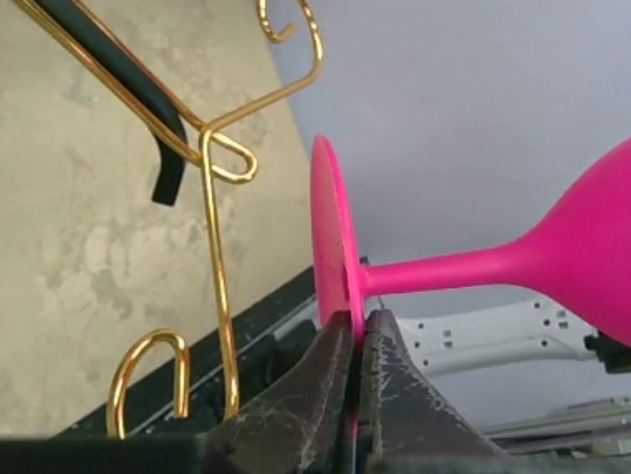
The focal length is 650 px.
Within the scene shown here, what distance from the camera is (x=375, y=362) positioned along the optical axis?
0.356 feet

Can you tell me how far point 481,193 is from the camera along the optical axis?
839mm

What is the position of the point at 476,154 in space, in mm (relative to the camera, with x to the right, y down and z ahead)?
(212, -108, 829)

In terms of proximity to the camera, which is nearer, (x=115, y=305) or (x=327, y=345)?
(x=327, y=345)

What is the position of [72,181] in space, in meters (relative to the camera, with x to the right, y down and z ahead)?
(-0.200, -0.047, 0.562)

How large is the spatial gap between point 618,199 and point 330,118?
77.3 cm

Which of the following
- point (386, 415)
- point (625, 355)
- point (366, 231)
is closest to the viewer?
point (386, 415)

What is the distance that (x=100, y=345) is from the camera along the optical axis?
549 millimetres

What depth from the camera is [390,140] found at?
88.0cm

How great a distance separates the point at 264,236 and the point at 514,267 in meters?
0.619

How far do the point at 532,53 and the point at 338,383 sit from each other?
755 millimetres

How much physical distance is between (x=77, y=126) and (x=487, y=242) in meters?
0.526

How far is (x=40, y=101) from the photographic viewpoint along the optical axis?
0.553 meters

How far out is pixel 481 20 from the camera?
78.2 centimetres

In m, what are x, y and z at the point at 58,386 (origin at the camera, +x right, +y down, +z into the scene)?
(-0.189, 0.111, 0.509)

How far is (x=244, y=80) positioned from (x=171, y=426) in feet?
1.418

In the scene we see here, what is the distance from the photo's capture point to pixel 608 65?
28.40 inches

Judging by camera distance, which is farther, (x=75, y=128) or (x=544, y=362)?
(x=544, y=362)

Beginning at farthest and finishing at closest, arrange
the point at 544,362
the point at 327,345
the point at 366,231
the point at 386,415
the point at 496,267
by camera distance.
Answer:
the point at 366,231 → the point at 544,362 → the point at 496,267 → the point at 327,345 → the point at 386,415

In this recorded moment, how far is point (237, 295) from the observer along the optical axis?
70.9cm

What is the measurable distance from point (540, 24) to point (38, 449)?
815mm

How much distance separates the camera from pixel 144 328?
591 mm
